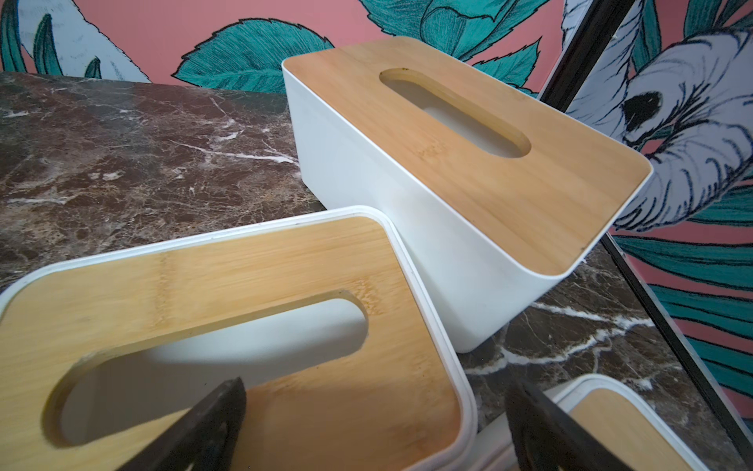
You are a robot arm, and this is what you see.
(1) If you want to line up with the bamboo-lidded box at [244, 305], is it a left or a right move?
Solution: left
(2) What's the along-axis gap between the gripper tips and the bamboo-lidded box at [244, 305], in centimeters? Just the number.
Solution: 3.2
